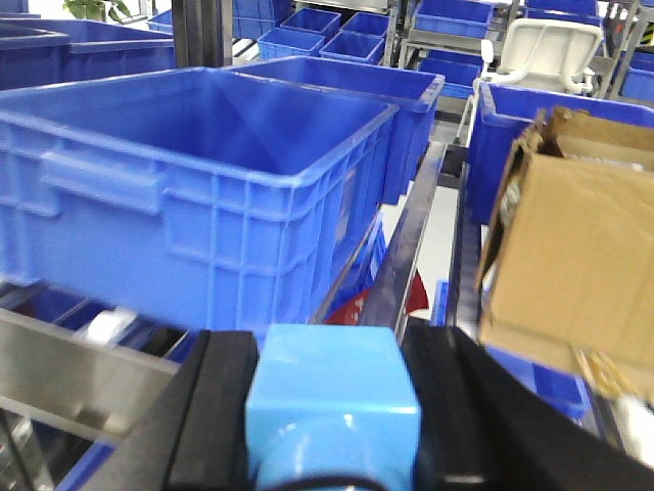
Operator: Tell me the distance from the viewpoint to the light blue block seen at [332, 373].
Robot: Roughly 9.7 centimetres.
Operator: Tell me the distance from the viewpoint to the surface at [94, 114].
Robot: Roughly 56.9 centimetres.
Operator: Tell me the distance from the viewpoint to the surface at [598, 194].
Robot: Roughly 40.4 centimetres.
